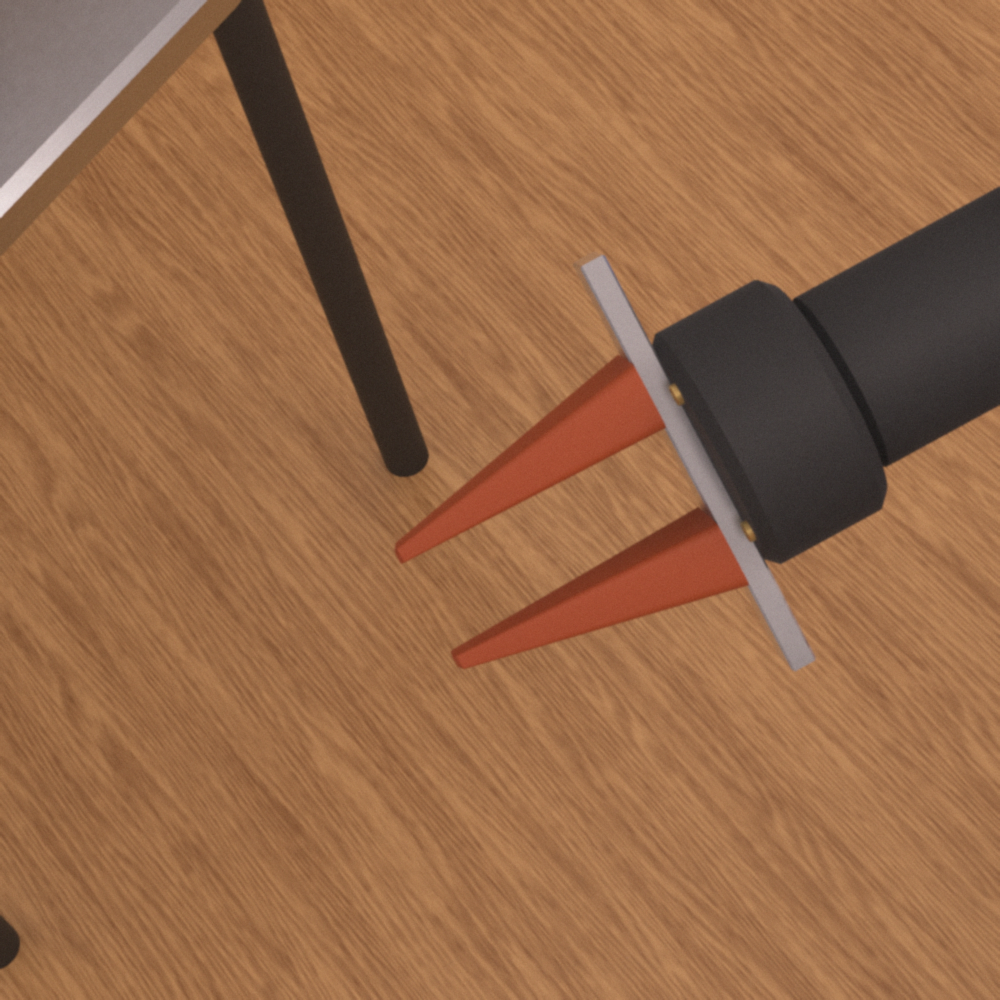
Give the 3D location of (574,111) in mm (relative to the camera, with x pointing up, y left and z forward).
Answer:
(258, -49, 1621)

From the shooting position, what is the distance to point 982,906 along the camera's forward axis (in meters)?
1.302

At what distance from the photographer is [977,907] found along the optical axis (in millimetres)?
1302

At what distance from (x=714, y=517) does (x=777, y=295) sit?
0.165 feet

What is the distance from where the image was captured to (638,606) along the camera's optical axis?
533mm

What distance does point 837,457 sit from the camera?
0.514 metres

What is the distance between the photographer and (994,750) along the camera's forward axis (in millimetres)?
1345

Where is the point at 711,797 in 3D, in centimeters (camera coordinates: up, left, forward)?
(-16.5, -11.8, 135.9)

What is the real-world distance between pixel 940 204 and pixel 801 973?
0.510 meters

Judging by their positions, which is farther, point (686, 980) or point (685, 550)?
point (686, 980)

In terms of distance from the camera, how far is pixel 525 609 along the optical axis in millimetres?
545

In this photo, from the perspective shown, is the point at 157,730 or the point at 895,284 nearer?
the point at 895,284

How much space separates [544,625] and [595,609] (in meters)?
0.012

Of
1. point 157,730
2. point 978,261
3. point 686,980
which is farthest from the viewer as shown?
point 157,730

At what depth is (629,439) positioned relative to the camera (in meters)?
0.525

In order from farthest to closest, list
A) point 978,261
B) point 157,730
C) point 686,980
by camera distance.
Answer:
1. point 157,730
2. point 686,980
3. point 978,261

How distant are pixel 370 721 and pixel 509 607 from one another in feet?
0.348

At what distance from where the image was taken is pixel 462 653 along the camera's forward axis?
53.8cm

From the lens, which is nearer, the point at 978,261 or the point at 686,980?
the point at 978,261

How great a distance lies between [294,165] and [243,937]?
43.4 cm

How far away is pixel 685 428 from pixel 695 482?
0.012 meters

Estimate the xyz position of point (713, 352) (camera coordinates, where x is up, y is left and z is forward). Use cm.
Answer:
(3.1, -4.5, 51.8)

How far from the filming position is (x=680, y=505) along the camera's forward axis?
4.778ft
